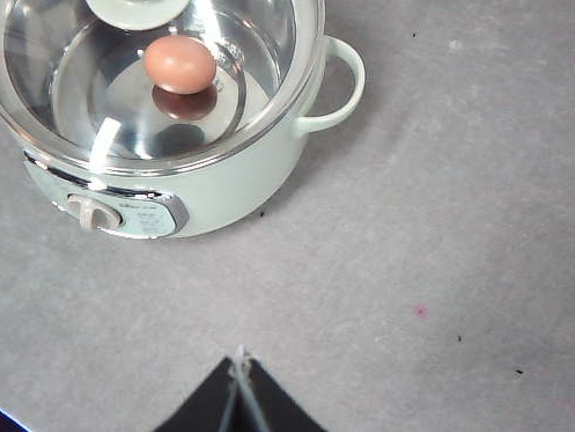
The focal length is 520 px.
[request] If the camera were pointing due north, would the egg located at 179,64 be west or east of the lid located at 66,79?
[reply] East.
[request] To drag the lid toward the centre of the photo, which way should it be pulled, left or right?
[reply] Right.
